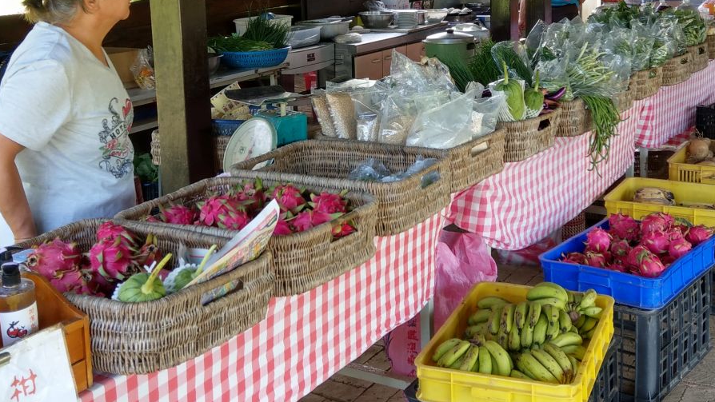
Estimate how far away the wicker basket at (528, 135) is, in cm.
394.5
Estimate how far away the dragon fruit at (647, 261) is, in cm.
378.7
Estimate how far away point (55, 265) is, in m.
2.219
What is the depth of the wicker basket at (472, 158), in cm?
362.5
